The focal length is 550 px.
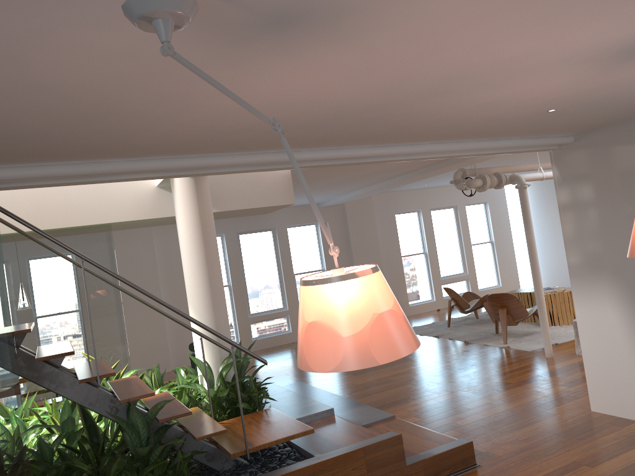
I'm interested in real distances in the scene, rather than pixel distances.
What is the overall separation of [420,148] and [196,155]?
1579 mm

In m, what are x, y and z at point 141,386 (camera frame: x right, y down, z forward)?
(-1.12, 0.94, 3.50)

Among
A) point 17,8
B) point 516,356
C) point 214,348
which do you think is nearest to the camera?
point 17,8

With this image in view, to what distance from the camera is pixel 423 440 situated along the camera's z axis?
425 cm

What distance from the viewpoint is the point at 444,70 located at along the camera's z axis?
2.24m

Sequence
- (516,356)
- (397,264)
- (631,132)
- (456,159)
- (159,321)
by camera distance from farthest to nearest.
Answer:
(397,264), (159,321), (456,159), (516,356), (631,132)

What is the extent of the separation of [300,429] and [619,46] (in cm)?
287

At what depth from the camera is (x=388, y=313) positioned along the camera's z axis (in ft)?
4.76

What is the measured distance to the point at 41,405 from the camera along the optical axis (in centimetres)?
494

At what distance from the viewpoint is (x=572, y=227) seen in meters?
4.67

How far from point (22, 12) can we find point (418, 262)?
11.8m

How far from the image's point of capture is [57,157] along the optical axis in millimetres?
2714

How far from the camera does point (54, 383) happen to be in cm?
326

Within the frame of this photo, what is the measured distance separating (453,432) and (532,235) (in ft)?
10.0

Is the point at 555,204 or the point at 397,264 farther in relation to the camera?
the point at 555,204

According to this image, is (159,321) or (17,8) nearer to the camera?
(17,8)

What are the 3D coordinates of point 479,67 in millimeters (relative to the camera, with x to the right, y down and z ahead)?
(664, -702, 2259)

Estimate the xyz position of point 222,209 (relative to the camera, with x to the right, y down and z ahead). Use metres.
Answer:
(-0.98, -0.30, 5.70)

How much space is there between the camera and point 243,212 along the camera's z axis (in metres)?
6.14

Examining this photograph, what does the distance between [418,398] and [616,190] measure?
9.50ft

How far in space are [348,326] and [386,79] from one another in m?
1.22

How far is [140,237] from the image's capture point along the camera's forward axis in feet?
32.1

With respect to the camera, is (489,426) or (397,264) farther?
(397,264)
